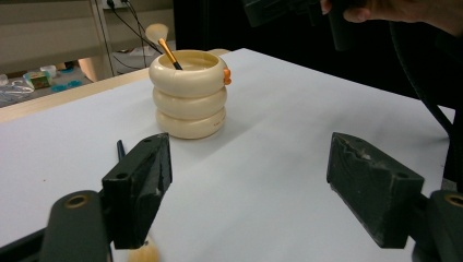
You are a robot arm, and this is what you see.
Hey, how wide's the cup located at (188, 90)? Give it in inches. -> Just about 3.8 inches.
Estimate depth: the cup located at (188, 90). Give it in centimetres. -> Roughly 28.2 centimetres.
